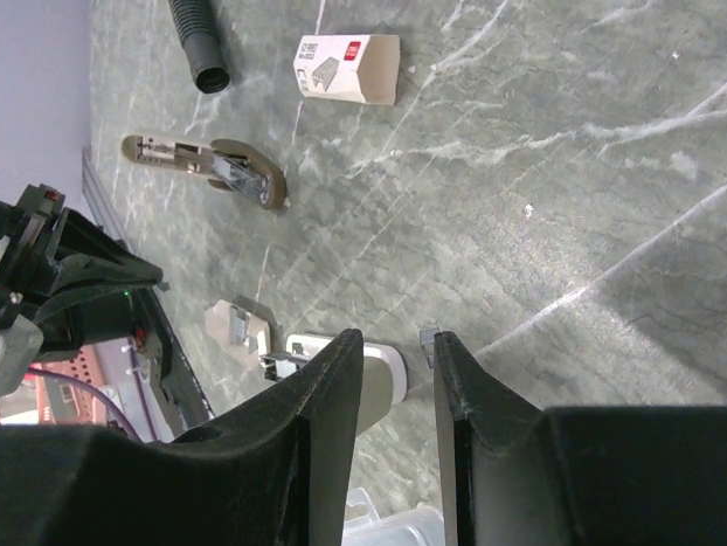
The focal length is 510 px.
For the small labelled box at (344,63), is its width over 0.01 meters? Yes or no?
Yes

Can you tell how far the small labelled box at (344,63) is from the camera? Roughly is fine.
0.22 meters

